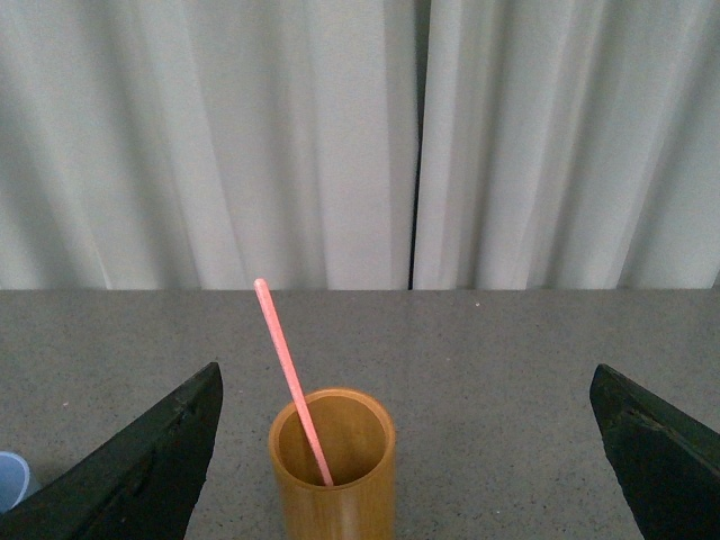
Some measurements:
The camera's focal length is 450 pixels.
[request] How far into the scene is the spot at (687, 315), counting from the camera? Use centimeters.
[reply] It's roughly 60.9 cm from the lens.
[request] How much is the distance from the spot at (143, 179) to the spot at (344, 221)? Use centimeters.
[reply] That's roughly 28.7 cm.
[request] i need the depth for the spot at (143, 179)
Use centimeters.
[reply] The spot at (143, 179) sits about 62.2 cm away.
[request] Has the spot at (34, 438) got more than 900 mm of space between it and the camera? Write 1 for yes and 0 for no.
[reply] 0
